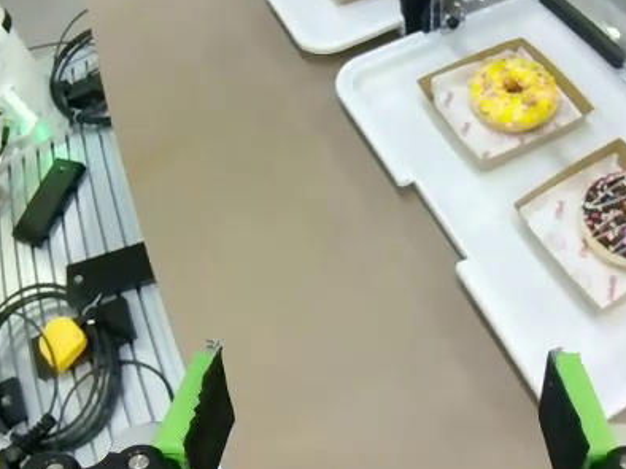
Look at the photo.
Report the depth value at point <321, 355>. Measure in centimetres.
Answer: approximately 49.4 cm
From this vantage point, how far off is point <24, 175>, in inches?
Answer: approximately 34.4 in
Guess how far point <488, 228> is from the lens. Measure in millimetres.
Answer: approximately 517 mm
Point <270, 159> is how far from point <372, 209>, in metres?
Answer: approximately 0.128 m
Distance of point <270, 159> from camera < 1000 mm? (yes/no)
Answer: yes
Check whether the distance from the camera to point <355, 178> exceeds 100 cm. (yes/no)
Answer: no
